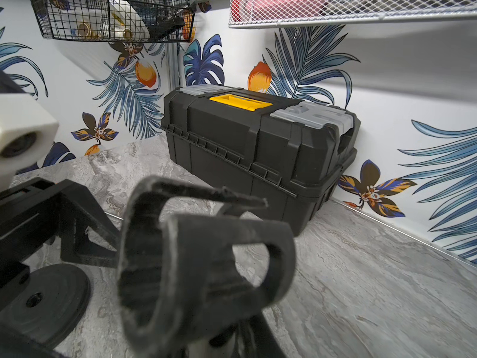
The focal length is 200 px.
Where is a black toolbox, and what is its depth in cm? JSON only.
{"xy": [268, 146], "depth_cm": 32.3}
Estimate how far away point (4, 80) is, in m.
0.108
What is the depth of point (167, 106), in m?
0.494
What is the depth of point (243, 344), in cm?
6.5
